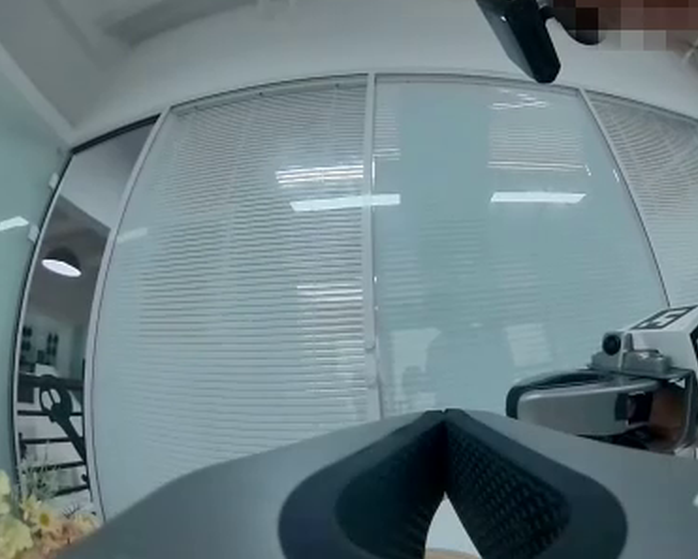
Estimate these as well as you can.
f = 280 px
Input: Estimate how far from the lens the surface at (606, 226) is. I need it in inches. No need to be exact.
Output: 29 in
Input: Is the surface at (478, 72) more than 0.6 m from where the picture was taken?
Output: yes
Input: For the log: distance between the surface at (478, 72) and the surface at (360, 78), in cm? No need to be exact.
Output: 58 cm
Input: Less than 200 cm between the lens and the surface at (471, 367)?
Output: yes
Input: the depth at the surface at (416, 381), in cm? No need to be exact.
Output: 74 cm
